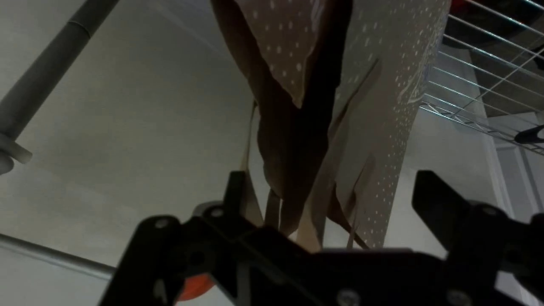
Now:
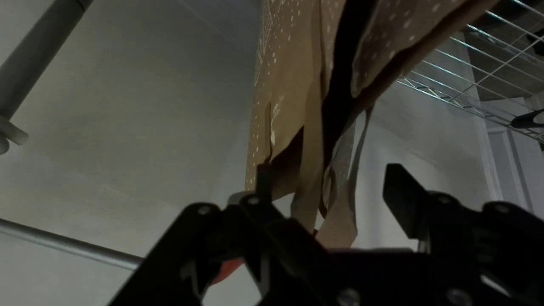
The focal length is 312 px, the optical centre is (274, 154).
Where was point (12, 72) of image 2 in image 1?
[18, 94]
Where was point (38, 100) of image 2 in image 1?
[46, 120]
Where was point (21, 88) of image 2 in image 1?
[25, 108]
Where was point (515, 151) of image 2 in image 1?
[529, 168]
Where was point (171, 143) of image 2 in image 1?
[173, 160]
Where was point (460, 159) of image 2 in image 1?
[468, 177]
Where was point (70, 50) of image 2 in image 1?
[78, 72]
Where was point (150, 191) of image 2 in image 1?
[151, 208]
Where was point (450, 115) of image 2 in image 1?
[456, 132]
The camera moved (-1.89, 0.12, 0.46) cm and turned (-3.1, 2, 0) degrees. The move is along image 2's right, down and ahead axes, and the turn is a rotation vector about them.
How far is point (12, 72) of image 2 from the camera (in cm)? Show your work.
In image 1: (18, 94)
Lens distortion: small
Corrected for the turn = (18, 94) rotated by (3.1, -2, 0) degrees = (-4, 74)
Parallax in x = -4 - 12 = -16 px
Pixels from centre = -4 - 274 = -278 px
Depth = (focal length * move right - pixels from centre * move ahead) / parallax = (312 * (-1.89) - (-278) * 0.46) / (-16) = (-589.68 - (-127.88)) / (-16) = -461.8 / (-16) = 28.9 cm
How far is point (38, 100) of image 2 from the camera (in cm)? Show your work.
In image 1: (46, 120)
Lens distortion: small
Corrected for the turn = (46, 120) rotated by (3.1, -2, 0) degrees = (27, 102)
Parallax in x = 27 - 38 = -11 px
Pixels from centre = 27 - 274 = -247 px
Depth = (focal length * move right - pixels from centre * move ahead) / parallax = (312 * (-1.89) - (-247) * 0.46) / (-11) = (-589.68 - (-113.62)) / (-11) = -476.06 / (-11) = 43.3 cm
